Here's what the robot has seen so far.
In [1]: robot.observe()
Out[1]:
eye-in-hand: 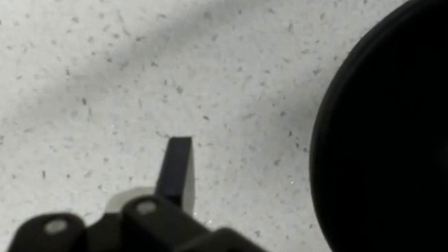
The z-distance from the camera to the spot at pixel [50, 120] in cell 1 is 0.23 metres.
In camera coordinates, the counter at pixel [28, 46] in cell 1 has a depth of 0.22 metres.
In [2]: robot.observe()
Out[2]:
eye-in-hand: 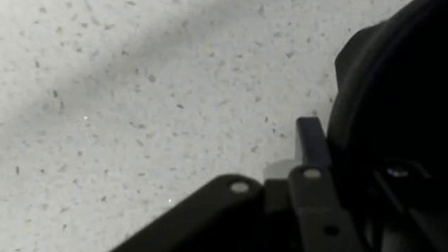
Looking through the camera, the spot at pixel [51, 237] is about 0.24 metres away.
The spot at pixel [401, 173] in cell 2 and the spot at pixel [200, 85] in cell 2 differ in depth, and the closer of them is the spot at pixel [401, 173] in cell 2.
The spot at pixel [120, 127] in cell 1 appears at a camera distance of 0.23 metres.
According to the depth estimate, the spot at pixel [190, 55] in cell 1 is 0.22 metres from the camera.
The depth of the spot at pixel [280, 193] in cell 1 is 0.24 metres.
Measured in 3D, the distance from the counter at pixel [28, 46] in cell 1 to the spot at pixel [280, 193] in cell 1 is 0.13 metres.
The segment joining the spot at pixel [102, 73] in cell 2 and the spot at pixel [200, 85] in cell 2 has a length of 0.04 metres.
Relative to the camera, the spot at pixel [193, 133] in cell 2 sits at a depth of 0.23 metres.
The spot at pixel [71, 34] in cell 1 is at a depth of 0.22 metres.
